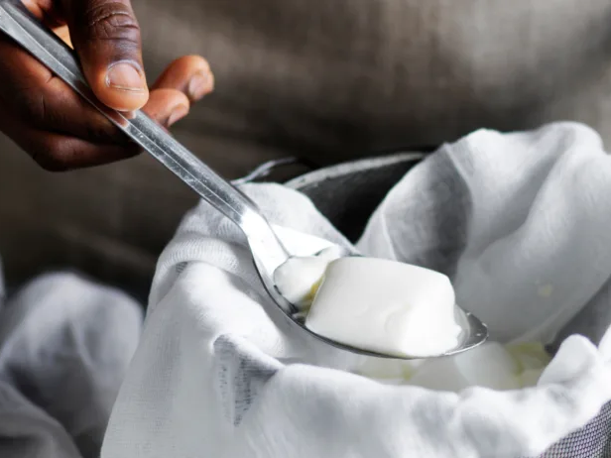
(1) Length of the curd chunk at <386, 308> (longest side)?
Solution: 2.0 inches.
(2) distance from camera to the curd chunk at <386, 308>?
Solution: 19.6 inches.
